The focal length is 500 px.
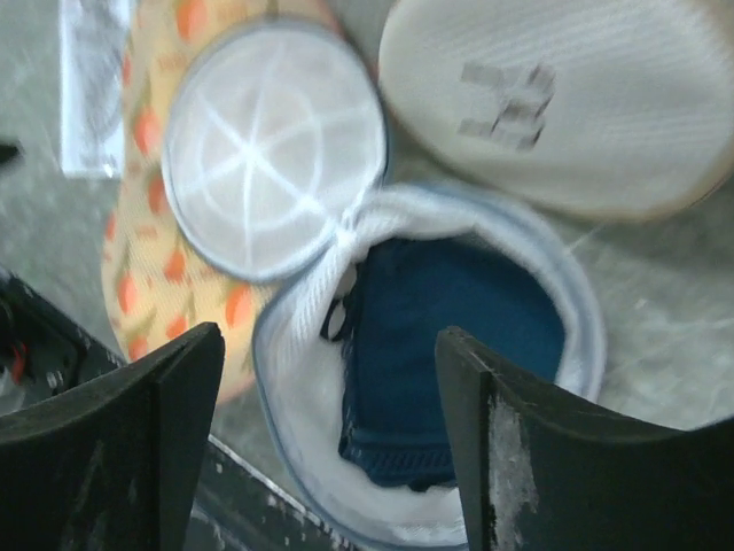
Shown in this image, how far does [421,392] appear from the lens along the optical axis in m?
0.296

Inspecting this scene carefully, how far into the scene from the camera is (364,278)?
0.283 meters

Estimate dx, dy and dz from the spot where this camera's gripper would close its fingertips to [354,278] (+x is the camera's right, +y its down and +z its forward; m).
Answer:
(0.004, -0.016, 0.127)

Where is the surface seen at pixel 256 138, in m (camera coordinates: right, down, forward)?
(-0.066, -0.081, 0.292)

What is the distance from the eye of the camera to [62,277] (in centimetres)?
44.2

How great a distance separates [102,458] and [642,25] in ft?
0.642

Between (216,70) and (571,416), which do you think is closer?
(571,416)

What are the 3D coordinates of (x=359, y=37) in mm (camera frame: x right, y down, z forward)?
(-5, -160, 332)

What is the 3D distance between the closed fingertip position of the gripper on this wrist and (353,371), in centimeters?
15.6

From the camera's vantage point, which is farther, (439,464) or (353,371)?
(353,371)

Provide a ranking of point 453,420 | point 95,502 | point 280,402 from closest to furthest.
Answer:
point 95,502, point 453,420, point 280,402

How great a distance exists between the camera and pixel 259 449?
15.25 inches

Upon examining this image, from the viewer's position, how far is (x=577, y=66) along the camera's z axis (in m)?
0.191

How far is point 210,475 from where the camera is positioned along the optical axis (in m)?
0.401

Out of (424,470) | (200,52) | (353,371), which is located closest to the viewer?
(424,470)

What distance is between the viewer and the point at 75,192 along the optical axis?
1.402 ft

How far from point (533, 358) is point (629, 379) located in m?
0.071

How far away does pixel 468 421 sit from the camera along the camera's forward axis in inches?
4.29

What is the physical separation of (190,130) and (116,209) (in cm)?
10.2

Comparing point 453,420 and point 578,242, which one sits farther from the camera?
point 578,242

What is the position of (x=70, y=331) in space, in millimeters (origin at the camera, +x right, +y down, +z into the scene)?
(-271, 51, 441)

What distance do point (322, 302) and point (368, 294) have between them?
36 mm

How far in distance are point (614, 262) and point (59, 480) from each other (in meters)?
0.298

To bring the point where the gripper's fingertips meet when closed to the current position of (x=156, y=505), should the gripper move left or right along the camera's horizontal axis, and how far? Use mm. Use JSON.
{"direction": "left", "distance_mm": 30}

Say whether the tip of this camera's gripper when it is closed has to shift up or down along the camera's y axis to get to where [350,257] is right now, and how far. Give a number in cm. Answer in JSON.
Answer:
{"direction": "up", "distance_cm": 2.7}

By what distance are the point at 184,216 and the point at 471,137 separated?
19.2cm

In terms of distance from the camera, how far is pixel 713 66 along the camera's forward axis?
167 millimetres
